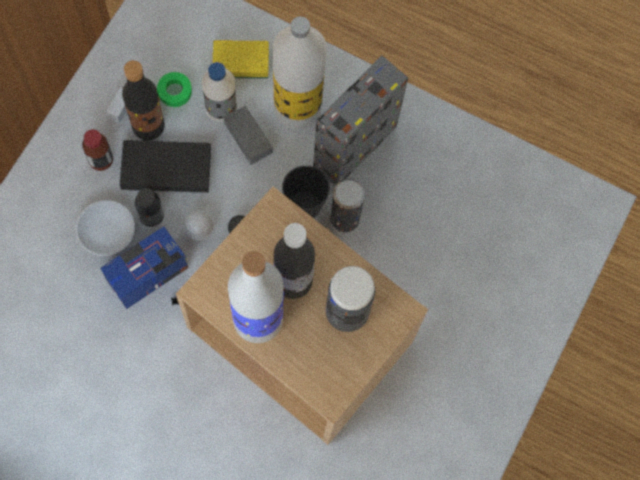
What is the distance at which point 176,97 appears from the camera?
83.26 inches

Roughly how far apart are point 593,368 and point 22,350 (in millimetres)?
1425

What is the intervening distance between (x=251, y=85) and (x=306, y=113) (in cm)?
14.5

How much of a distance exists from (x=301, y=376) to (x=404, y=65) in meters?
1.455

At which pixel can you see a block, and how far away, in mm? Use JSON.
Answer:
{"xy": [116, 108], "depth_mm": 2093}

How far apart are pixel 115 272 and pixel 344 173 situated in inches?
17.05

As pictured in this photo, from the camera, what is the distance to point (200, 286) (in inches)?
70.72

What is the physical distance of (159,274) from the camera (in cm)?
196.3

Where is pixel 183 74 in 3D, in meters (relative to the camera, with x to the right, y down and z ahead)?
(-0.248, -0.301, 2.129)

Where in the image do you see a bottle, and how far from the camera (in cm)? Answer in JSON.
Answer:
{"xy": [256, 298], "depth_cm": 157.1}

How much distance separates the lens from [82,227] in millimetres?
2036

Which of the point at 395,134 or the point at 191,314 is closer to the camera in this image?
the point at 191,314

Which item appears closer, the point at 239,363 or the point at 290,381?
the point at 290,381

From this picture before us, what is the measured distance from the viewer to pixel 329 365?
1.765 meters

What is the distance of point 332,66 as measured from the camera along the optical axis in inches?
85.21

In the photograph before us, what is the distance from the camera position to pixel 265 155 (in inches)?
82.53

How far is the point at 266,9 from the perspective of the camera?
3.070 meters

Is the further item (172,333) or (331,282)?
(172,333)

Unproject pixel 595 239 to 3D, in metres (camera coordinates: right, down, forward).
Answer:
(0.489, -0.001, 2.077)
